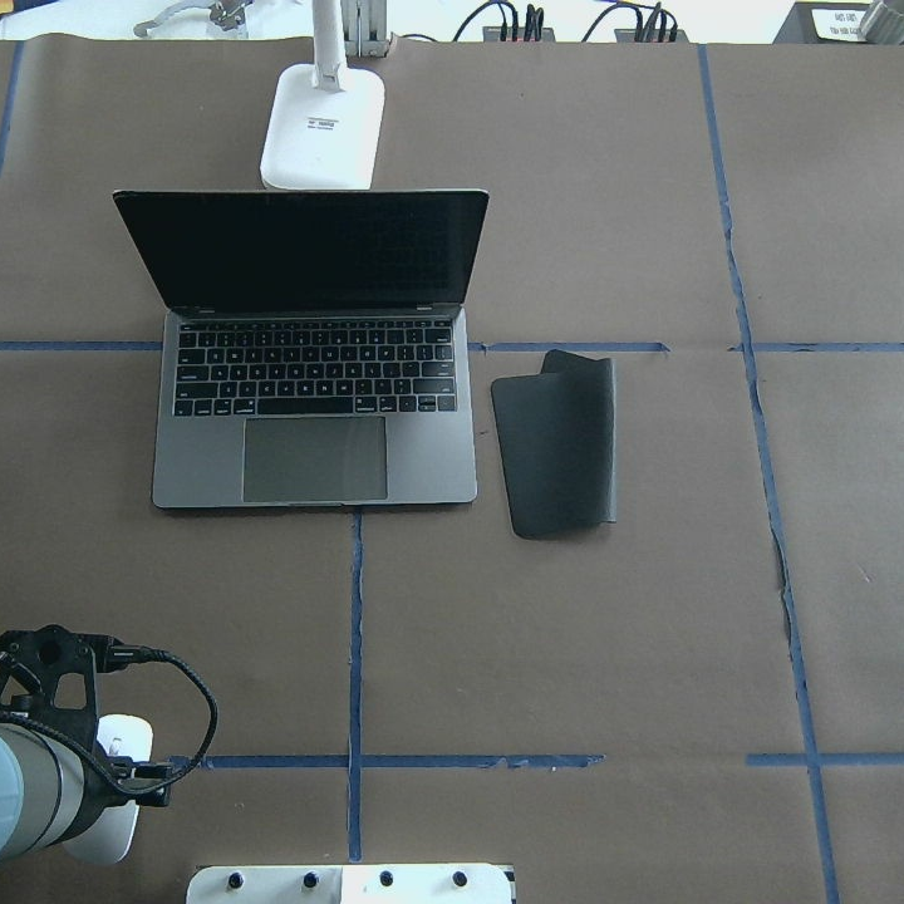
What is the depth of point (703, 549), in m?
0.826
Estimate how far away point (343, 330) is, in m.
0.894
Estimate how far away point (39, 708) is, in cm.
55.8
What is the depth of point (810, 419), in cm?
87.1
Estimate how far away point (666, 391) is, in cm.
88.5
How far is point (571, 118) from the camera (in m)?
1.002
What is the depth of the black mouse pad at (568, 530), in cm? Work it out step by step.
Real size: about 9.1 cm
Opposite edges: (520, 538), (615, 521)
Size in pixels = sqrt((615 - 520)^2 + (538 - 521)^2) = 97 px
Focal length: about 880 px
Distance from the camera = focal length * real size / size in pixels = 880 * 9.1 / 97 = 82.6 cm
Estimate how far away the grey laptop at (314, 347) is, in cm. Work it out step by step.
Real size: about 31.0 cm
Opposite edges: (161, 347), (467, 347)
Size in pixels = 467 - 161 = 306 px
Distance from the camera = focal length * real size / size in pixels = 880 * 31.0 / 306 = 89.2 cm
